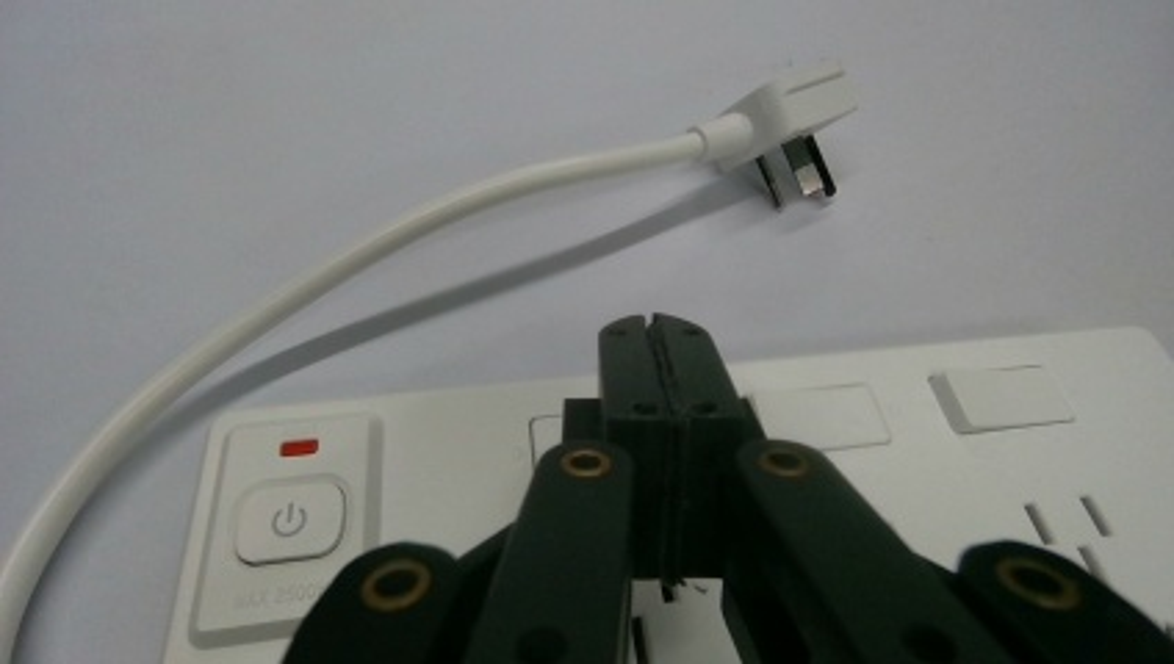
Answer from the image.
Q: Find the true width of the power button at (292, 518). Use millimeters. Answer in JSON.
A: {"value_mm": 18}
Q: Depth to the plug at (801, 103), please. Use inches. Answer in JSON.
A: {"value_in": 6.6}
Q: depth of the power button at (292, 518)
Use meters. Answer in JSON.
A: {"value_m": 0.105}
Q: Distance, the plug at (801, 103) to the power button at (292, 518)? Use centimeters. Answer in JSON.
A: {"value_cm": 16.1}
